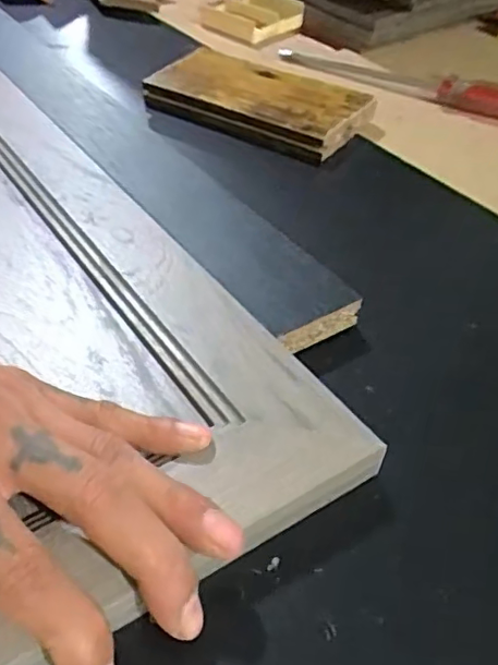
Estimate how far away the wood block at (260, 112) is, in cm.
44.9
